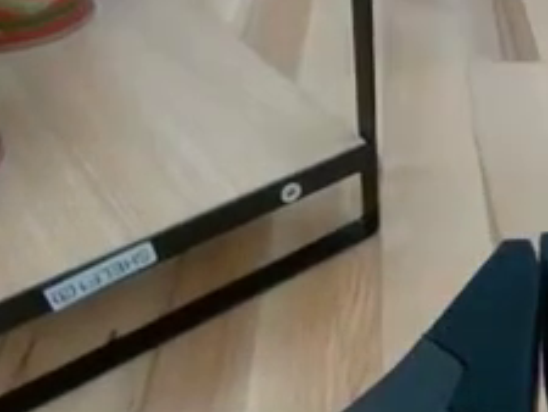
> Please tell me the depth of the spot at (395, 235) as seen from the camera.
Somewhere near 12.6 inches.
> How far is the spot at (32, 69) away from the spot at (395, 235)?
I'd say 6.5 inches.
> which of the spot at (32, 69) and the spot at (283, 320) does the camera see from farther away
The spot at (32, 69) is further away.
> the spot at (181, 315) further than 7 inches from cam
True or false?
true
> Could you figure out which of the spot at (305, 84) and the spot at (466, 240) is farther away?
The more distant is the spot at (305, 84).
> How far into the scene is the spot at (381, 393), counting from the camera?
The spot at (381, 393) sits about 2.5 inches away.
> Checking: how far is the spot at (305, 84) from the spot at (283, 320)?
My estimate is 6.2 inches.
